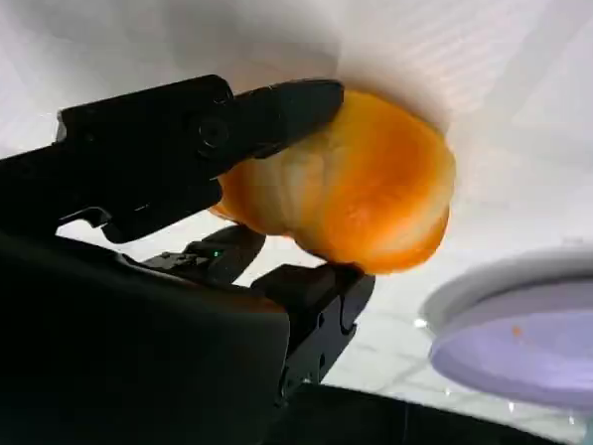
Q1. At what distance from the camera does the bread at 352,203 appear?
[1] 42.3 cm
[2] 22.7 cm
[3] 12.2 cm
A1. [3] 12.2 cm

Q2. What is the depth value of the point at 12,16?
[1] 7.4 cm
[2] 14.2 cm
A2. [2] 14.2 cm

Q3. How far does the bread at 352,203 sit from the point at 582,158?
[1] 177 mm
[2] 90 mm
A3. [2] 90 mm

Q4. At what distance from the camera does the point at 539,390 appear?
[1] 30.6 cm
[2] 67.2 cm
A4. [1] 30.6 cm

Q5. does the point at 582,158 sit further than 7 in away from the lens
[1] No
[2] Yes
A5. [1] No

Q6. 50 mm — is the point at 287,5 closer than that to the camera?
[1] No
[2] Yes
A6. [1] No

